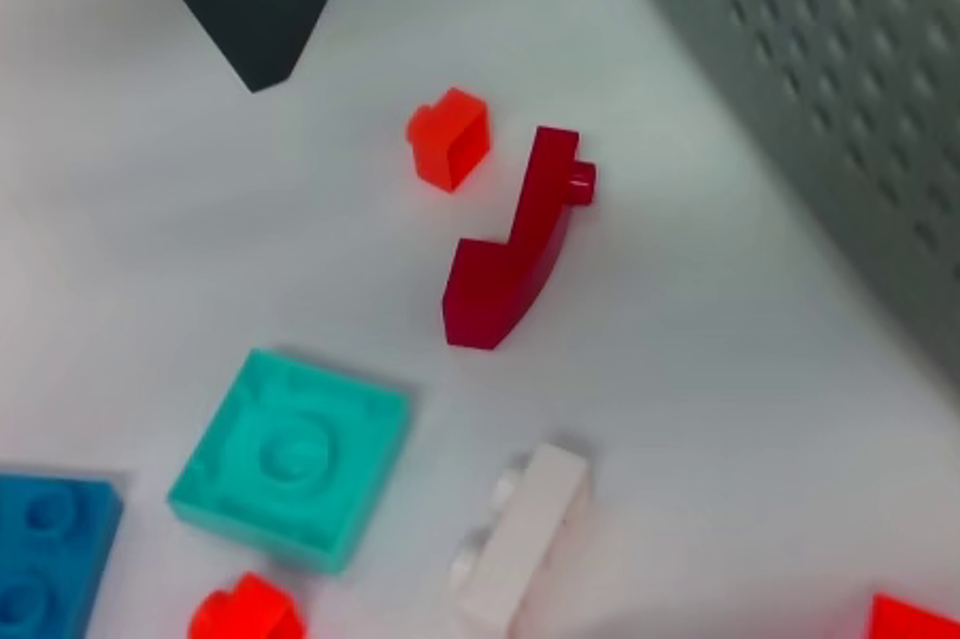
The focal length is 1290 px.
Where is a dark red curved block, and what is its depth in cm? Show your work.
Pixel: (497, 277)
Endpoints: (453, 343), (578, 135)
Span in the image = √((578 - 453)² + (343 - 135)²) = 243 px
Physical span ≈ 5.1 cm
Depth = focal length · physical span / span in the image = 1290 · 5.1 / 243 = 27.1 cm
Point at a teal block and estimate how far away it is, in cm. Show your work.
Pixel: (292, 459)
Endpoints: (256, 546), (323, 368)
Span in the image = √((323 - 256)² + (546 - 368)²) = 190 px
Physical span ≈ 3.3 cm
Depth = focal length · physical span / span in the image = 1290 · 3.3 / 190 = 22.4 cm
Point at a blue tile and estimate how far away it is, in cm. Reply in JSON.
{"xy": [5, 563], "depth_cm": 21.9}
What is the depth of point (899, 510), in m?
0.230
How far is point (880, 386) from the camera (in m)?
0.245
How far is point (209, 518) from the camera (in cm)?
22.4
